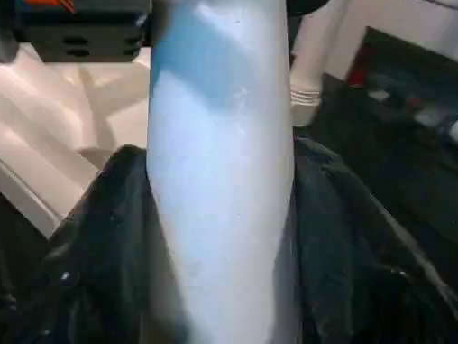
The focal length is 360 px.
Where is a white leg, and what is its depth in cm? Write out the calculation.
Location: (220, 145)
Edges: (148, 156), (292, 151)
Span in pixels = sqrt((292 - 148)**2 + (156 - 151)**2) = 144 px
True span ~ 3.5 cm
Distance from the camera = focal length * true span / span in pixels = 360 * 3.5 / 144 = 8.8 cm
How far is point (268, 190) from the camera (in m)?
0.081
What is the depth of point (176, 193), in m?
0.081
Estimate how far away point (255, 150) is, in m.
0.081
